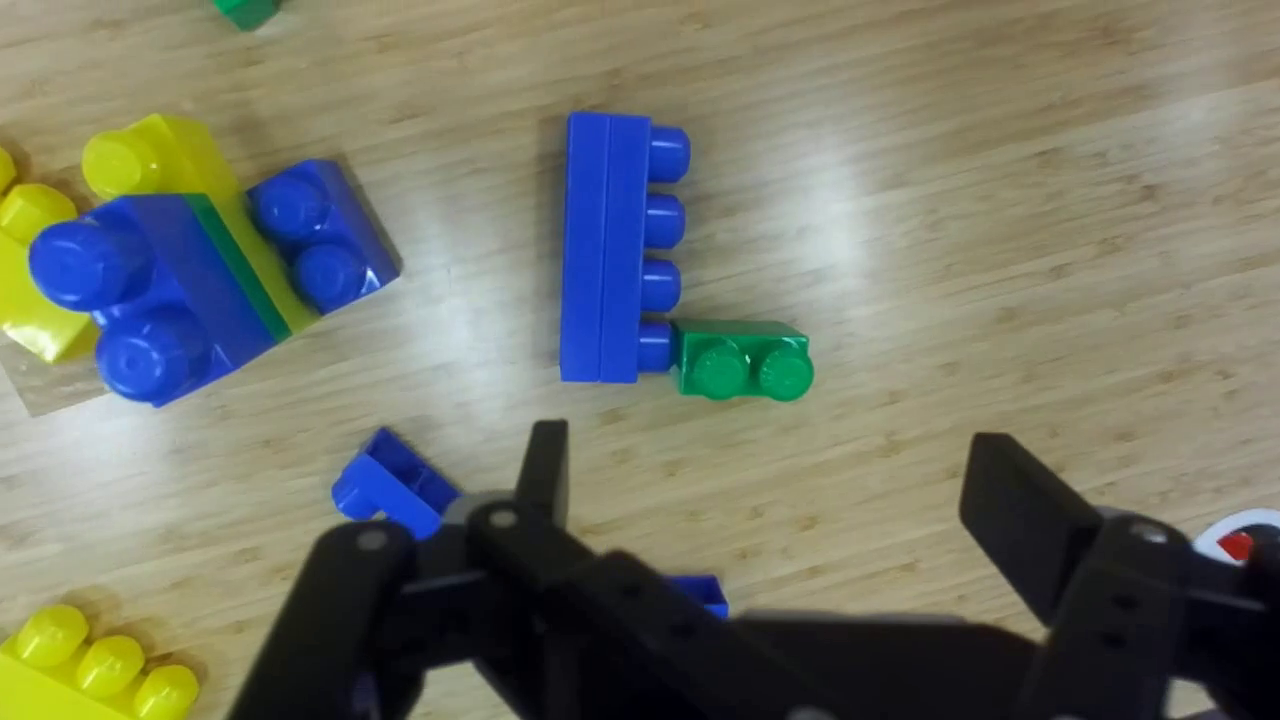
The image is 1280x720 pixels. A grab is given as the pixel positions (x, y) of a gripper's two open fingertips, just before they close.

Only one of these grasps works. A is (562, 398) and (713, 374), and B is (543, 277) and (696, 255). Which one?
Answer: B

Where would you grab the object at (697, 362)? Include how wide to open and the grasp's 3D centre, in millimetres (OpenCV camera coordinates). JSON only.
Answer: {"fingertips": [[544, 278], [688, 294]], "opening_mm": 74, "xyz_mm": [-12, -39, 374]}

